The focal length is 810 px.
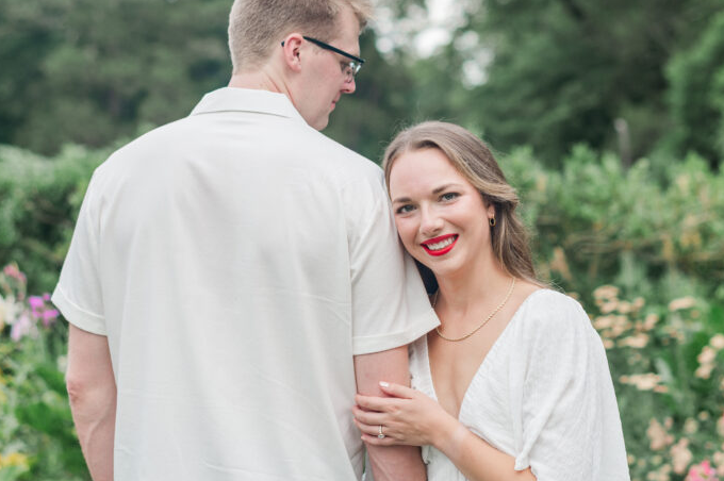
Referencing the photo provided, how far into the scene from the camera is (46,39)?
29812 mm

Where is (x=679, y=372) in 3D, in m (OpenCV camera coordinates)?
(1.65, 0.69, 4.21)

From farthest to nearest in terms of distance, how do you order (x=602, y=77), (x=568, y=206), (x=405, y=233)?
(x=602, y=77)
(x=568, y=206)
(x=405, y=233)

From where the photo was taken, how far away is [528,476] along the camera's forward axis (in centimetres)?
156

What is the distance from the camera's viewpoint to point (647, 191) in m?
6.50

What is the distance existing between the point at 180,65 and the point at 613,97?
1542cm

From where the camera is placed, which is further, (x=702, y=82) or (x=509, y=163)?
(x=702, y=82)

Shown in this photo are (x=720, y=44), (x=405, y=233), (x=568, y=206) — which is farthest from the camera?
(x=720, y=44)

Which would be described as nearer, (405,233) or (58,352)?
(405,233)

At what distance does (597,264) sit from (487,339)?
15.5 feet

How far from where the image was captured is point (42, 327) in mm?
4991

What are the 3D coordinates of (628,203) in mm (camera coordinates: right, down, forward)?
(2080, -287, 6315)

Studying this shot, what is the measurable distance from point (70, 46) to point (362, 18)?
2946 centimetres

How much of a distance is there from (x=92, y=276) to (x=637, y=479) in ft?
9.67

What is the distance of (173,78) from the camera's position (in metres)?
28.7

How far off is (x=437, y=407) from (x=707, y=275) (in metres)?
5.41

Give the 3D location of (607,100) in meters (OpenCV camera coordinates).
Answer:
(7.09, -4.05, 23.35)

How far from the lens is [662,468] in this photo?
3.60m

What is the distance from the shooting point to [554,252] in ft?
19.1

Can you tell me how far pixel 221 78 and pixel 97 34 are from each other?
15.6 feet

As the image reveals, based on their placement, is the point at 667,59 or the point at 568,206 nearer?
the point at 568,206

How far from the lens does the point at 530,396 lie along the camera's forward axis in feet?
5.22

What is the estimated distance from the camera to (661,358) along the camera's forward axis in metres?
4.32
